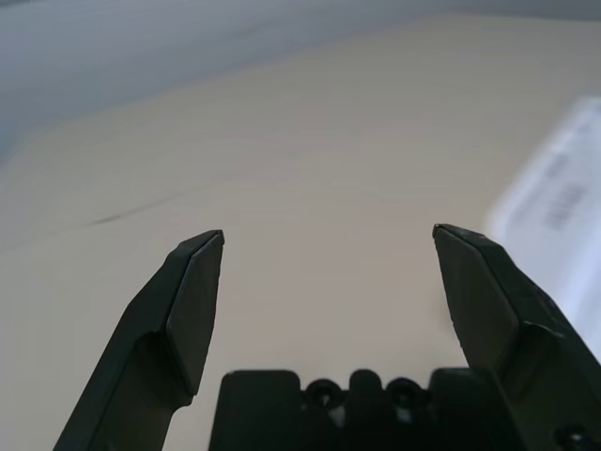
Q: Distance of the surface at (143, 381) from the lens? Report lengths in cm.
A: 7.6
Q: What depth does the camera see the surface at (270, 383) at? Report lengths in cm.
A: 6.6
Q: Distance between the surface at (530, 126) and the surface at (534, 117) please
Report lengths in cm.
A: 2.6
